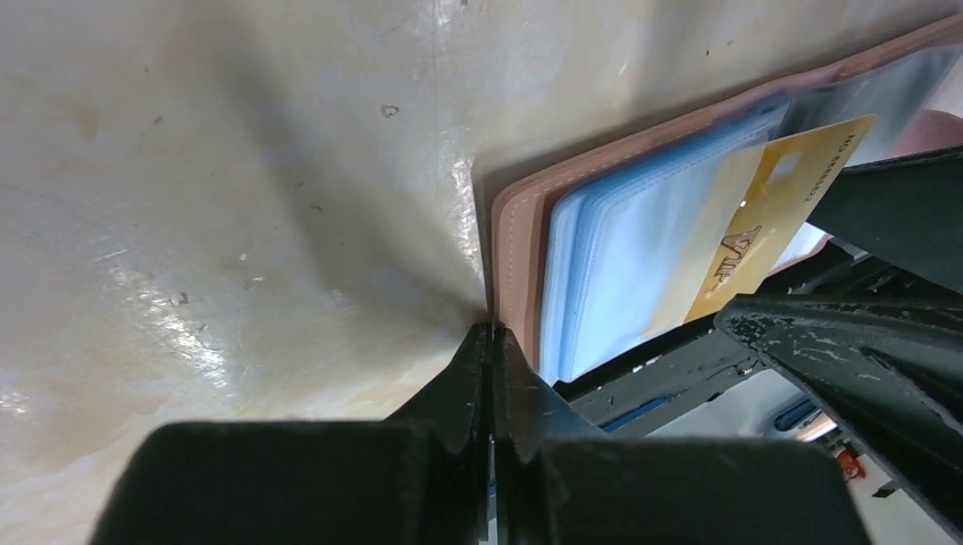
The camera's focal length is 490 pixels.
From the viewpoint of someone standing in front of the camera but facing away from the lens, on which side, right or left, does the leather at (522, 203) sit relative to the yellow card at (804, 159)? Left
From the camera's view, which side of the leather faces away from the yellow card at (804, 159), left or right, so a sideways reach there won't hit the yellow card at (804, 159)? Left
